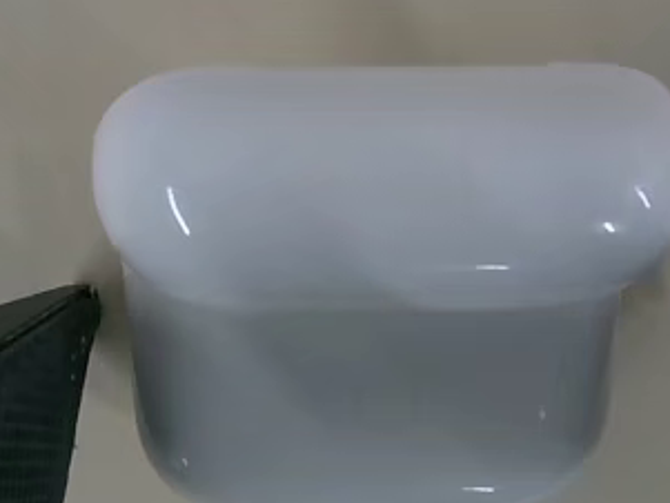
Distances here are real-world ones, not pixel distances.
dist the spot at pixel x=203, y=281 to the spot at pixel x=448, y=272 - 2.2 centimetres.
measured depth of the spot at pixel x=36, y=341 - 8.3 centimetres.
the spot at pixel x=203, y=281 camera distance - 8.0 centimetres.
